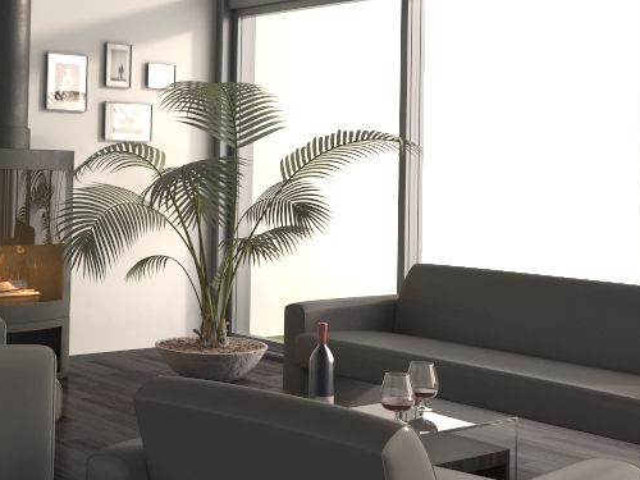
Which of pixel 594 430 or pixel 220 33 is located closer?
pixel 594 430

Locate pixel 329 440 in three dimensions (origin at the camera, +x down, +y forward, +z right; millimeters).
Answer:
(364, 2137, 14)

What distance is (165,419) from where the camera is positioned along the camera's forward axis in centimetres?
240

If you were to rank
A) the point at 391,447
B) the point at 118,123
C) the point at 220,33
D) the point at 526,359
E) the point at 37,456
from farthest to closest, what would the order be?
the point at 220,33 > the point at 118,123 > the point at 526,359 > the point at 37,456 > the point at 391,447

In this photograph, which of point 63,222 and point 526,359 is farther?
point 63,222

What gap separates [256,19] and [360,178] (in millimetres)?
1498

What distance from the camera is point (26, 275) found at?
6032 millimetres

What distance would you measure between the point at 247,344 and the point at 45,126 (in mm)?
1790

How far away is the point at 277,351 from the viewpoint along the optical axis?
7228mm

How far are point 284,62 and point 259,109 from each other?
174cm

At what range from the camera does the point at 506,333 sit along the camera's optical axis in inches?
206

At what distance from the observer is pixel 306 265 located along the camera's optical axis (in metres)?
8.19

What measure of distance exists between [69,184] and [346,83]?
2860mm

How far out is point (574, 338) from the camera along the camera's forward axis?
4.97 meters

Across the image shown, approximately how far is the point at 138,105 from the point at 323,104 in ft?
5.31

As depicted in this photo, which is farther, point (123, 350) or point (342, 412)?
point (123, 350)

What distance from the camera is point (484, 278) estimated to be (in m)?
5.42

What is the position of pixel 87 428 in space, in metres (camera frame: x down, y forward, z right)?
(0.83, 5.04, -1.03)

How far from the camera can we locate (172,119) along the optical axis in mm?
7298

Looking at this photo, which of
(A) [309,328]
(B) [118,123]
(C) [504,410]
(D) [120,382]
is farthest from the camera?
(B) [118,123]

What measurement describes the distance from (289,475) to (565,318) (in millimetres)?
3001

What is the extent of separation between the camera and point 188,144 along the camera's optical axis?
7.40 m

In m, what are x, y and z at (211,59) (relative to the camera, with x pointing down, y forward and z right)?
(-1.20, 7.49, -0.72)
